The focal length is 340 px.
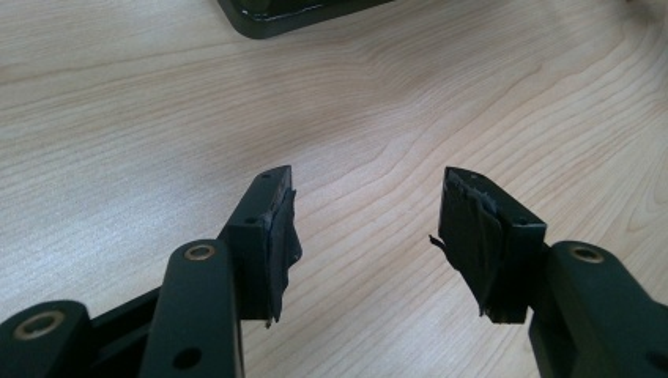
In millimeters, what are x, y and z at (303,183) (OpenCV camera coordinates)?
(-14, -2, 160)

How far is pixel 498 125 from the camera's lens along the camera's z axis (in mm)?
216

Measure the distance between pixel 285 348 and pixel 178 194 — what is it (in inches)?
3.02

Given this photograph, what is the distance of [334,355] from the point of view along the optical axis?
0.471ft

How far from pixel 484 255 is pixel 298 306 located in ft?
0.29

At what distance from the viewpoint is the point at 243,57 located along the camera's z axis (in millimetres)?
168

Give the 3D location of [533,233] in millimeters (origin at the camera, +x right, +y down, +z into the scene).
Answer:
(42, 10, 71)

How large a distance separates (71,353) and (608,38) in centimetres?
40.0

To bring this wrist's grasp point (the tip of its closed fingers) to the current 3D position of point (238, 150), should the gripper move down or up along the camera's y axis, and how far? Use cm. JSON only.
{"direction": "up", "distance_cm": 2.4}

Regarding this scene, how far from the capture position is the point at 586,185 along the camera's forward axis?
23.0 centimetres

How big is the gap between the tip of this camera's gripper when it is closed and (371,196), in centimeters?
5.9

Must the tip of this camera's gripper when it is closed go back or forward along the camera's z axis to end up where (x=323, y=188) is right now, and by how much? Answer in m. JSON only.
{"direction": "forward", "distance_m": 0.050}

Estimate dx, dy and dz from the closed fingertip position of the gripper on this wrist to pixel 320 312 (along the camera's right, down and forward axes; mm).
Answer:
(-16, 47, 34)

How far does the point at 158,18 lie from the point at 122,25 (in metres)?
0.02

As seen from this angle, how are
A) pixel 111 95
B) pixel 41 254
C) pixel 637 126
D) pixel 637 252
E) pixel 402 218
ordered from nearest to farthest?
pixel 41 254 → pixel 111 95 → pixel 402 218 → pixel 637 252 → pixel 637 126

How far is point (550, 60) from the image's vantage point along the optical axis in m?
0.26

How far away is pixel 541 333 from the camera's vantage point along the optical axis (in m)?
0.07

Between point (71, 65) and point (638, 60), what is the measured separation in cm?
41.5

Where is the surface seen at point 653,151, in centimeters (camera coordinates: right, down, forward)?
(25.4, -2.9, 26.8)

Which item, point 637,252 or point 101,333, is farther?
point 637,252

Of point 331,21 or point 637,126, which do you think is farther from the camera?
point 637,126

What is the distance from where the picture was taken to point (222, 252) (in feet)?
0.23

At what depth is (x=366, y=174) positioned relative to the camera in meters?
0.17

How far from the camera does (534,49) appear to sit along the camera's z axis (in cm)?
25.2

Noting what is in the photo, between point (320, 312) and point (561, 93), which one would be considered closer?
point (320, 312)

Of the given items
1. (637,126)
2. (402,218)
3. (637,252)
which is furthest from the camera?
(637,126)

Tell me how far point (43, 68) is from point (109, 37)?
0.094ft
